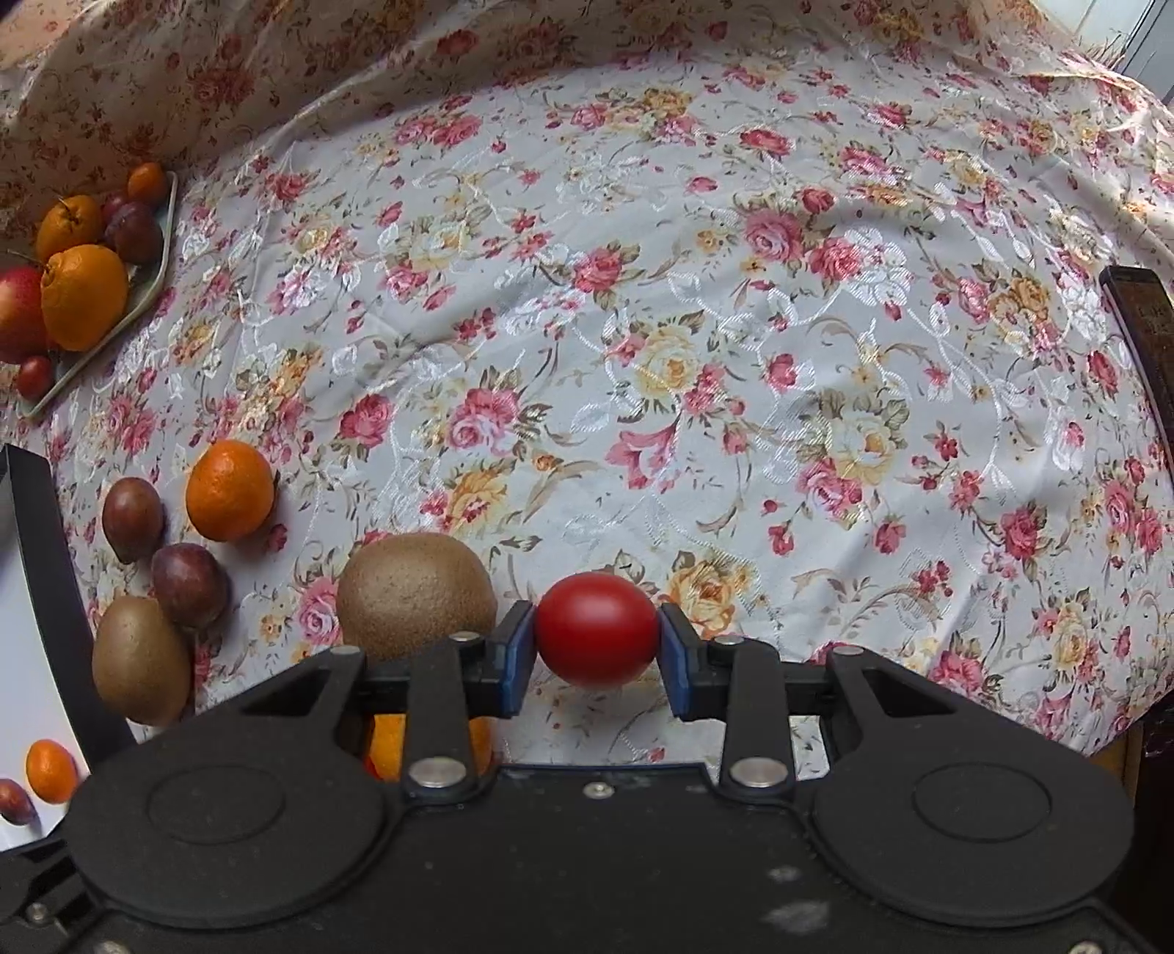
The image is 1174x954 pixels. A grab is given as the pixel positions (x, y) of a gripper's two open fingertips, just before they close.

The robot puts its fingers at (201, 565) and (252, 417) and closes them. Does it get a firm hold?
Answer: No

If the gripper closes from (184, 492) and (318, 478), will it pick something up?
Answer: Yes

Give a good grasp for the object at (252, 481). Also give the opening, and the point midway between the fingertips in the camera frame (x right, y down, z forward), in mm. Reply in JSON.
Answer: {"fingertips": [[181, 506], [319, 500]], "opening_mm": 84, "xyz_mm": [-152, 9, 196]}

